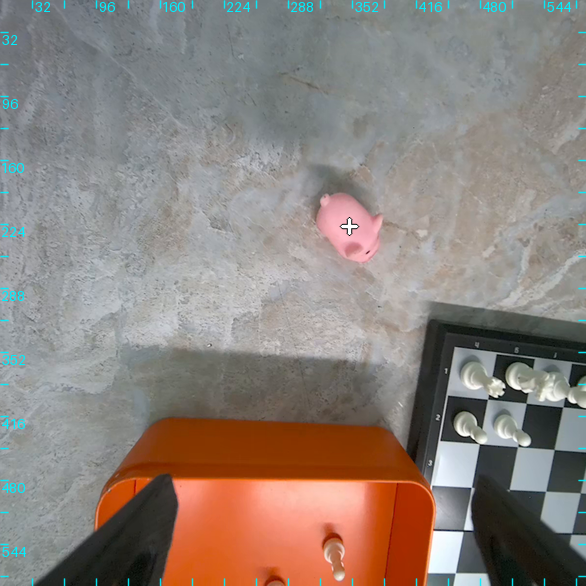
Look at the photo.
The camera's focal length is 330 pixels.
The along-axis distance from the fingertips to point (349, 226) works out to 14 centimeters.
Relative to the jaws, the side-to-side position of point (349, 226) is 2 centimeters right.
